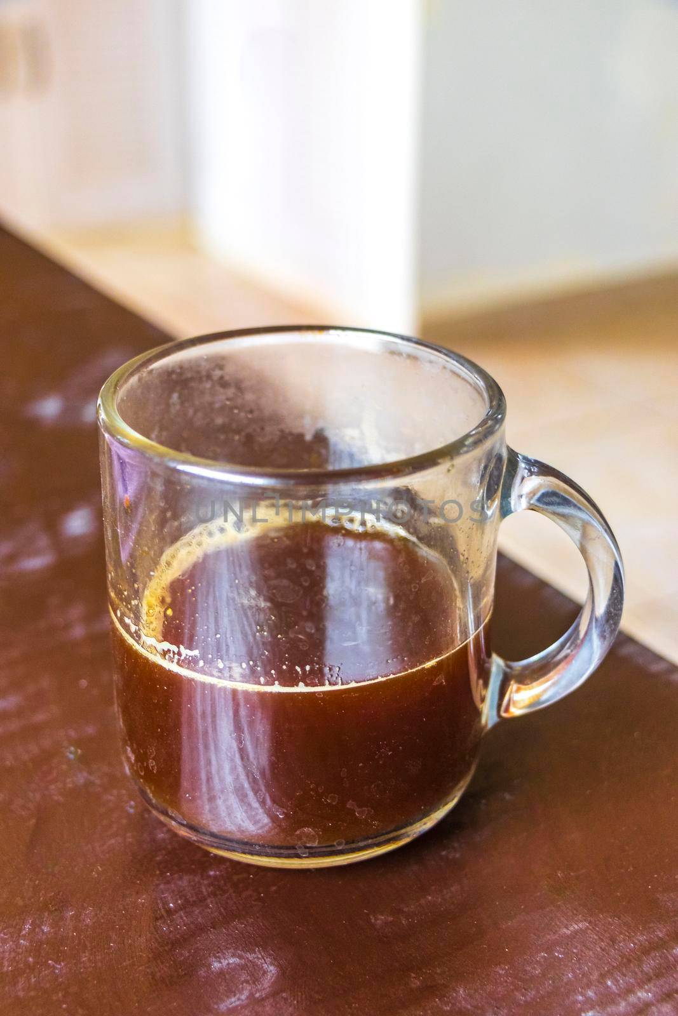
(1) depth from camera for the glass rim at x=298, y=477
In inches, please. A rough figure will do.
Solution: 13in
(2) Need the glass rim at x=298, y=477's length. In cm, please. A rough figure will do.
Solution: 8cm
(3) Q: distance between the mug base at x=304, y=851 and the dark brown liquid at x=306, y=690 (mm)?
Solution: 38mm
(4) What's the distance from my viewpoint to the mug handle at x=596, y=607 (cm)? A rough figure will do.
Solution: 37cm
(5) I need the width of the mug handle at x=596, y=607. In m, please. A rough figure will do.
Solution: 0.03m
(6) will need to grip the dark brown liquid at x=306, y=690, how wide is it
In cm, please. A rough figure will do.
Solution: 8cm
